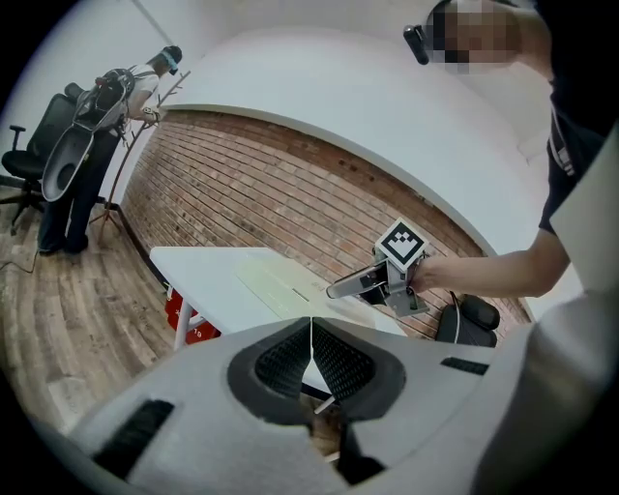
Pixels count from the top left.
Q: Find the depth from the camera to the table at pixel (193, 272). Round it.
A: 22cm
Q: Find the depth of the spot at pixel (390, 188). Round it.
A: 72cm
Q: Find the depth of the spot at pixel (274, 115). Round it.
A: 68cm
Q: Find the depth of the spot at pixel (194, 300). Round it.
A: 17cm
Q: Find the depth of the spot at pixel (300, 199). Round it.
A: 78cm
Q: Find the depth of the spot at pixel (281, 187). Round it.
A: 79cm
